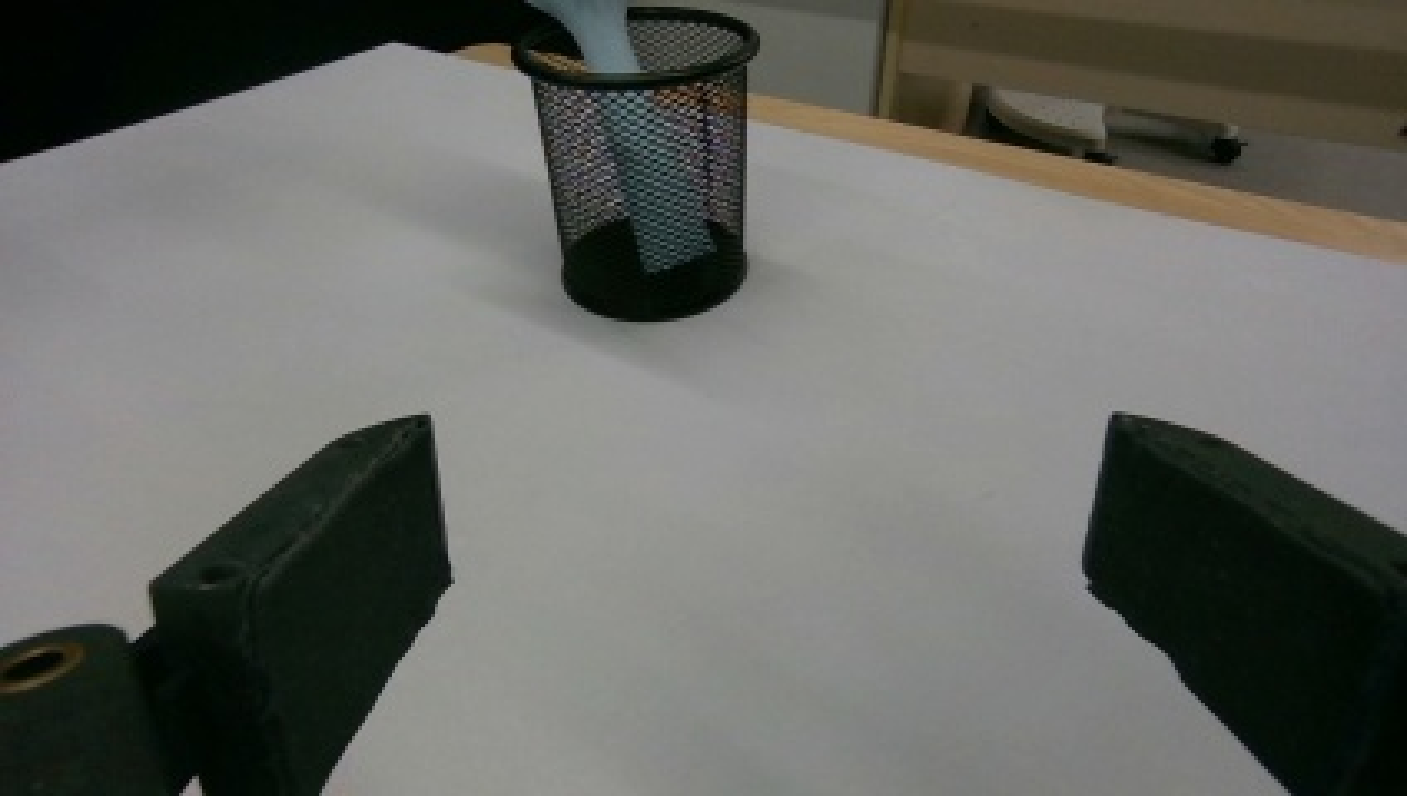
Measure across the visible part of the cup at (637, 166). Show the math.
True size ≈ 7.6 cm
Edges: (551, 186), (745, 142)
Apparent size = √((745 - 551)² + (186 - 142)²) = 199 px
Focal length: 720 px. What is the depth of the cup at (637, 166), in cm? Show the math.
Distance = focal length · true size / apparent size = 720 · 7.6 / 199 = 27.5 cm
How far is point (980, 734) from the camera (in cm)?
16.7
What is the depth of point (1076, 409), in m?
0.247
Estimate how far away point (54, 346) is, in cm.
29.7
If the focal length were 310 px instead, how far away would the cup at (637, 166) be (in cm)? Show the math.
Distance = focal length · true size / apparent size = 310 · 7.6 / 199 = 11.8 cm
